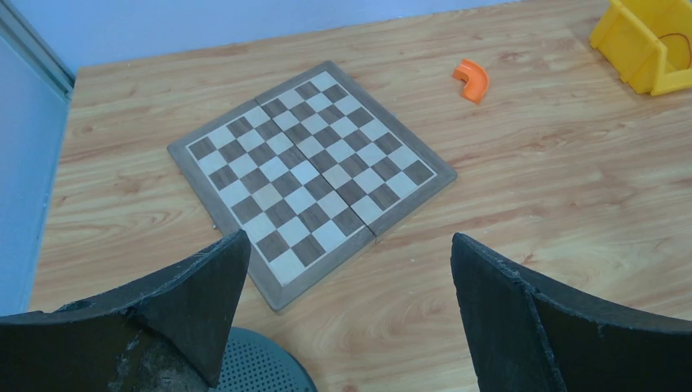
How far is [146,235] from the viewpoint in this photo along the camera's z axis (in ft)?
1.48

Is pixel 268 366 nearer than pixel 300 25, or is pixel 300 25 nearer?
pixel 268 366

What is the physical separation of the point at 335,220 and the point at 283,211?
6.6 cm

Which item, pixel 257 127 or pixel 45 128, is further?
pixel 45 128

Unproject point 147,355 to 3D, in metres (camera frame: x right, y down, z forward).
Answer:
(-0.045, 0.034, 0.076)

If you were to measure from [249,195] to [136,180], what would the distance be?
0.18m

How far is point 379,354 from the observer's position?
1.252 feet

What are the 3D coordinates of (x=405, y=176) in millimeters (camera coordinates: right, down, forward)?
(69, -30, 463)

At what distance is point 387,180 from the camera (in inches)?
18.16

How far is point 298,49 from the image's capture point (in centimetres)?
62.5

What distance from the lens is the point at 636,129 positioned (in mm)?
534

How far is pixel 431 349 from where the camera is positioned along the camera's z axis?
384mm

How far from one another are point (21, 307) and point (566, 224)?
677 mm

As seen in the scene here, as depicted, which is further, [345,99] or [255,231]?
[345,99]

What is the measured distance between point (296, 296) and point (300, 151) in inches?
7.78

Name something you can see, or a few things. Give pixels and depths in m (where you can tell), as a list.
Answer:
- cables (675, 33)
- yellow bin (632, 33): 0.543 m
- chessboard (311, 171): 0.467 m

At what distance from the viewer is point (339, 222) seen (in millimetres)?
431

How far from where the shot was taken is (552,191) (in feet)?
1.58
